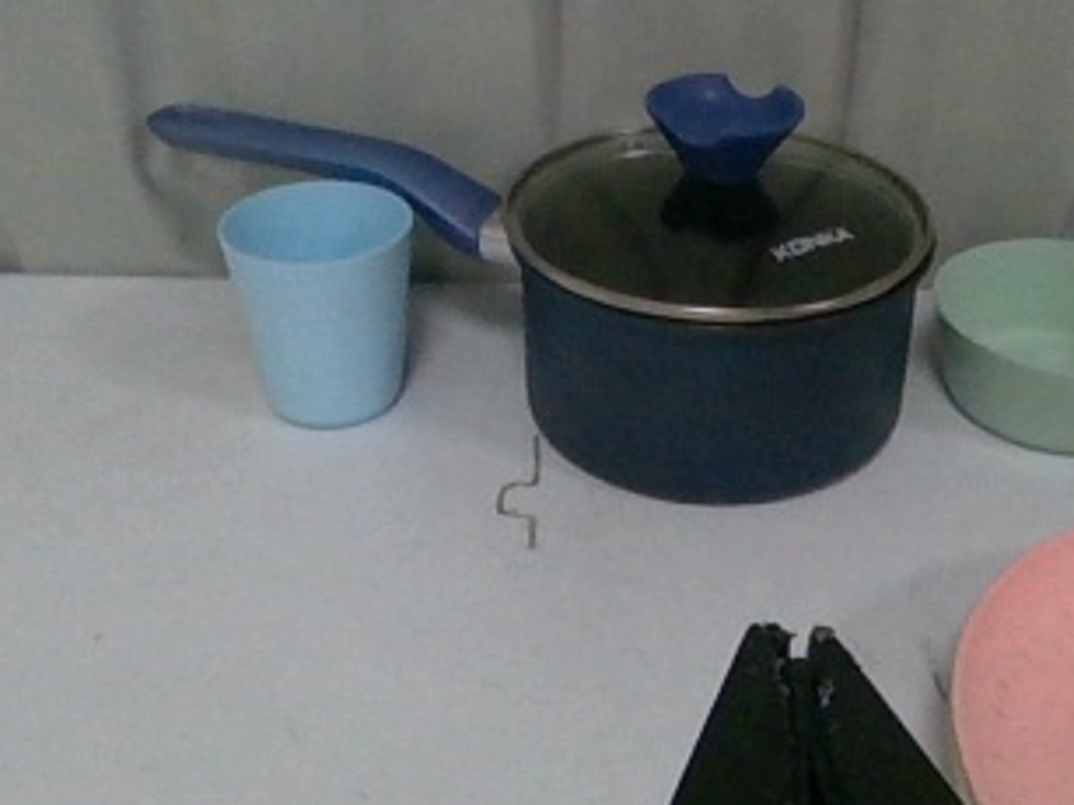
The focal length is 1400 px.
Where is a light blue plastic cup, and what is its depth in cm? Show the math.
Position in the image: (323, 225)
Edges: (314, 183), (314, 425)
Size in pixels = 425 − 183 = 242 px
Actual size ≈ 10.0 cm
Depth = focal length × actual size / size in pixels = 1400 × 10.0 / 242 = 57.9 cm
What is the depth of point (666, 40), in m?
0.594
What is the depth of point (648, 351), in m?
0.499
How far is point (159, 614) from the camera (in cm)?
48.4
